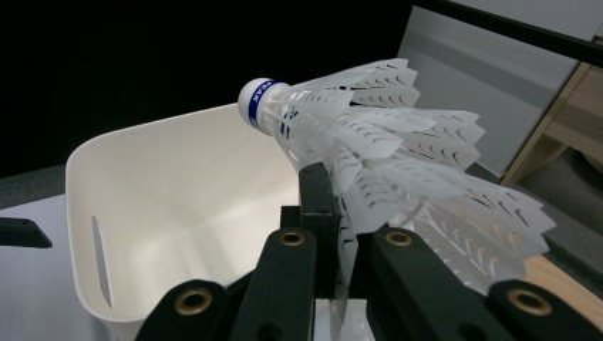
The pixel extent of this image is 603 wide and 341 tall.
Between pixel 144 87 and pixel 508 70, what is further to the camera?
pixel 508 70

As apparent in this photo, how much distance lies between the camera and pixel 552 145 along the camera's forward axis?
1369 millimetres

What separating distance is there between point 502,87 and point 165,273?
1359 mm

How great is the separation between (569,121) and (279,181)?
1.217 m

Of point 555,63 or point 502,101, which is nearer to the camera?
point 555,63

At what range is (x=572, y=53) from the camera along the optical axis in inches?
30.74

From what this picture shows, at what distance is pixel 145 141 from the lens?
28.1cm

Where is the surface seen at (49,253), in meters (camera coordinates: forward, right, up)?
(0.334, -0.274, -0.091)

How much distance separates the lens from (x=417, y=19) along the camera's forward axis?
1.385 m

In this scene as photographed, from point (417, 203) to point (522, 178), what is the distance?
167.1 centimetres

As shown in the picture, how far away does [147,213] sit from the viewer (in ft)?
1.048

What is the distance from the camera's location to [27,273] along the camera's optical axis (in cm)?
31.5

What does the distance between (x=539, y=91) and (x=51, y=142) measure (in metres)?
1.716

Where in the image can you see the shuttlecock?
[369,142]

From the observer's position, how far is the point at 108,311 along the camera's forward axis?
0.186m

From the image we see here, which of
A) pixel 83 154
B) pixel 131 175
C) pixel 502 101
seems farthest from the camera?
pixel 502 101

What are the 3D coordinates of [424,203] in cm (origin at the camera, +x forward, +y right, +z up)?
(10.6, 4.2, -1.2)

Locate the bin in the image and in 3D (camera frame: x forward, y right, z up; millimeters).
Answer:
(171, 206), at (334, -140, -40)

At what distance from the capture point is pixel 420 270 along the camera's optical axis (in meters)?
0.059
